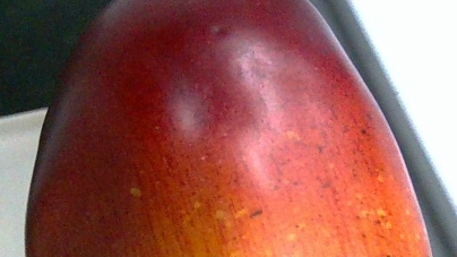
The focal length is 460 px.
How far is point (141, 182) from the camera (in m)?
0.061
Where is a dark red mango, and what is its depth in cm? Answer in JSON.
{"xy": [239, 224], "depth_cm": 5.9}
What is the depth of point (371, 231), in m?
0.061
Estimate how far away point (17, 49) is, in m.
0.315
